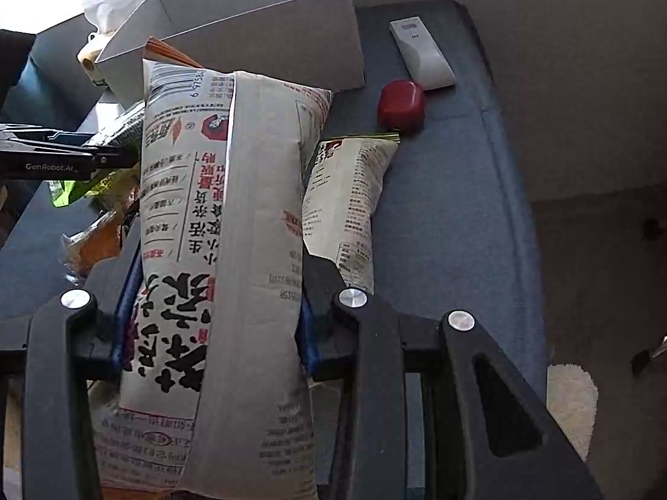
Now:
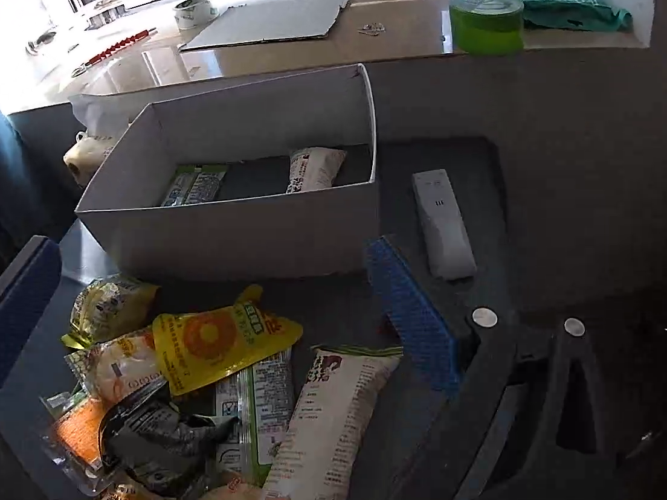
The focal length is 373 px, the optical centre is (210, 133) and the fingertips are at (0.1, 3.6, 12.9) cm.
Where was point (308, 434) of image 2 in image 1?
[321, 197]
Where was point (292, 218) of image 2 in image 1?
[282, 28]
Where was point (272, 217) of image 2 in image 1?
[264, 29]
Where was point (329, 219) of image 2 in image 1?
[314, 31]
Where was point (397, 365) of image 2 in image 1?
[397, 147]
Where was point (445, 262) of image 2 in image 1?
[424, 73]
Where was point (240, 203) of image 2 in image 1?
[235, 19]
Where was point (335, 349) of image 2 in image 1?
[335, 138]
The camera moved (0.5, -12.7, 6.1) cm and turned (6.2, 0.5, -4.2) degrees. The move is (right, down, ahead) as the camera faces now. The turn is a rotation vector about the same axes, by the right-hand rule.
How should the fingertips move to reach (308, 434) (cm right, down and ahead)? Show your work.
Match in image 1: (321, 197)
Lens distortion: too large to triangulate
Depth by eye ≈ 18.1 cm
Right of the camera ≈ 6.5 cm
Down from the camera ≈ 20.1 cm
Offset = (right, down, depth) - fingertips = (6.5, 20.1, 18.1) - (0.1, 3.6, 12.9) = (6.4, 16.5, 5.2) cm
Between the fingers? no
